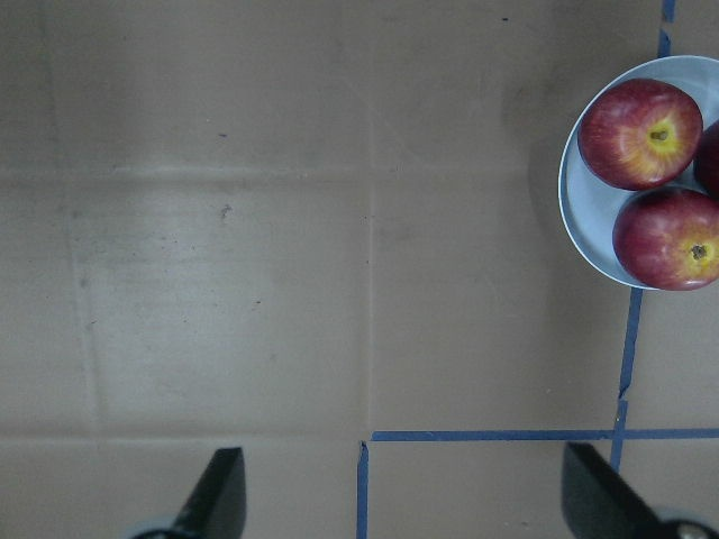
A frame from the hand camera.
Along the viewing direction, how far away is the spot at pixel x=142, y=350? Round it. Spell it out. Eighteen inches
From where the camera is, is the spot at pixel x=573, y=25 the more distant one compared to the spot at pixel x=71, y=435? No
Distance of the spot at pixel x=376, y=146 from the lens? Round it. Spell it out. Seventeen inches
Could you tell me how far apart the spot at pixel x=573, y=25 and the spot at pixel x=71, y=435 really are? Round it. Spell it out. Twenty-two inches
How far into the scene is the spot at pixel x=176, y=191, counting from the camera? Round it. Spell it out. Seventeen inches
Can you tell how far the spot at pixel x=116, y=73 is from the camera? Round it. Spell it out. Sixteen inches
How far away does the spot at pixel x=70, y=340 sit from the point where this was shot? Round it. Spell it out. Eighteen inches
